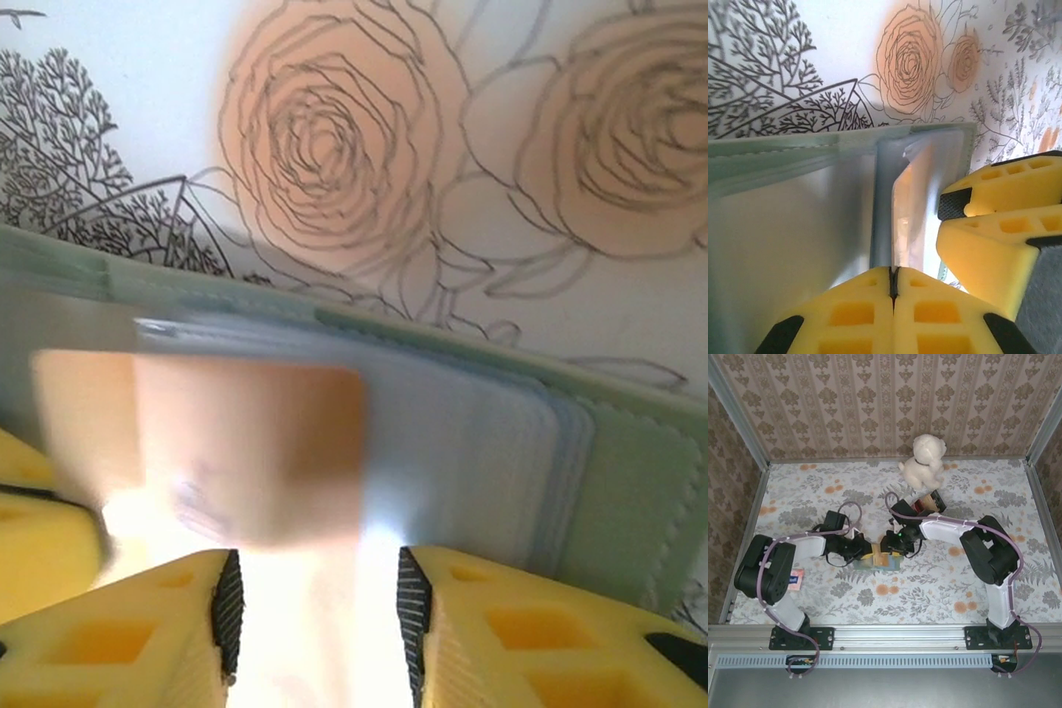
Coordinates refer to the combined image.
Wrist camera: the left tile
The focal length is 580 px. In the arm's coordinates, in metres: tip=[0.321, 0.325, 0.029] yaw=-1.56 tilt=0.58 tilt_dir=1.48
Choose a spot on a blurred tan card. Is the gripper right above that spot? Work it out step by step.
Blurred tan card: at (239, 442)
Where the gripper would land: (336, 557)
Gap right in the picture ≈ -0.017 m
Gap up in the picture ≈ 0.019 m
Picture right, in the arm's axes = (cos(yaw), sin(yaw)) = (cos(-1.56), sin(-1.56)) = (0.011, -1.000)
Picture up, in the arm's axes = (-sin(yaw), cos(yaw)) = (1.000, 0.011)
Move = gap right × picture right + gap up × picture up = -0.017 × (0.011, -1.000) + 0.019 × (1.000, 0.011) = (0.019, 0.017) m
Goal = tip + move = (0.321, 0.325) + (0.019, 0.017) = (0.340, 0.342) m
Distance to move = √(0.019² + 0.017²) = 0.025 m
Lined up (within 0.02 m)? 0.025 ≥ 0.02, so no
